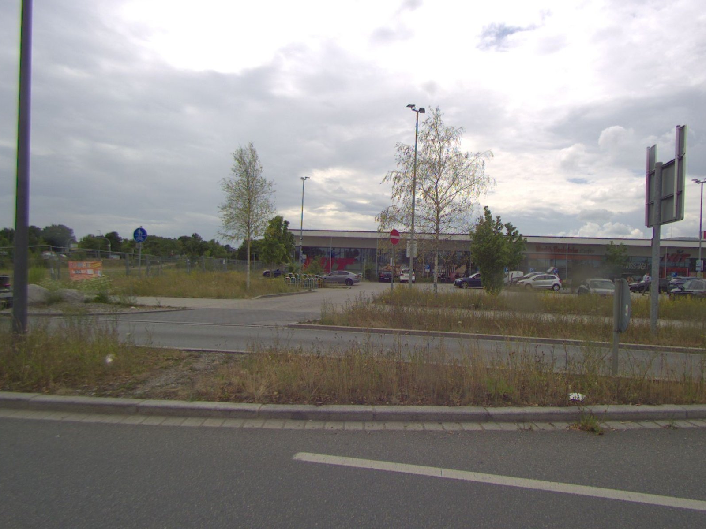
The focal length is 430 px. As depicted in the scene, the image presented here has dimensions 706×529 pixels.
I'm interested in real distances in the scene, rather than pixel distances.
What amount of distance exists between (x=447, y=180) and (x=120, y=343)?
46.2 ft

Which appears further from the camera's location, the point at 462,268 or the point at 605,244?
the point at 462,268

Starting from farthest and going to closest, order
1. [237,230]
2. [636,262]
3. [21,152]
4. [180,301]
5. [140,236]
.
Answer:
[636,262] > [237,230] > [140,236] > [180,301] > [21,152]

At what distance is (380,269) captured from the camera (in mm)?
52647

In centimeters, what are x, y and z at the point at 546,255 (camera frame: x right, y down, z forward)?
(2799, -135, 6130)

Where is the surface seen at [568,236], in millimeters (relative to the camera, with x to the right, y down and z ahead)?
(28927, -3548, 56601)

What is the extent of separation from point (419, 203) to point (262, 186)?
759 centimetres

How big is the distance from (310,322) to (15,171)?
6.18 meters

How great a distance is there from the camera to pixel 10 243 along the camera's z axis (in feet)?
18.6

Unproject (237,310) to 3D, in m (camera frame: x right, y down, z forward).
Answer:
(-3.36, 1.28, 12.90)

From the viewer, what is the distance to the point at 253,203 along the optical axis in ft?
67.1

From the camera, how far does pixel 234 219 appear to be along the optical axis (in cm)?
2014

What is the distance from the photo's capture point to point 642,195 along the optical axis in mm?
11038

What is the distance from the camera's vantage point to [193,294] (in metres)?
17.2

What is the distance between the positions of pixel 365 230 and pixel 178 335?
51775mm

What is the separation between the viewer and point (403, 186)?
62.1 ft

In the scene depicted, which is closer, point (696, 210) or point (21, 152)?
point (21, 152)

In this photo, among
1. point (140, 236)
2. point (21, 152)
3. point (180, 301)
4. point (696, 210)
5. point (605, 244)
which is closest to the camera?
point (21, 152)

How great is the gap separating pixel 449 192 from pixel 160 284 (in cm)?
1281

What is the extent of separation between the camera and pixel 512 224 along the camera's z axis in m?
38.6

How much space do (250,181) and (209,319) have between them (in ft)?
37.9

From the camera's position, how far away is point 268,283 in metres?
24.0

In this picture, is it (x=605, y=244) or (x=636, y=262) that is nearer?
(x=605, y=244)
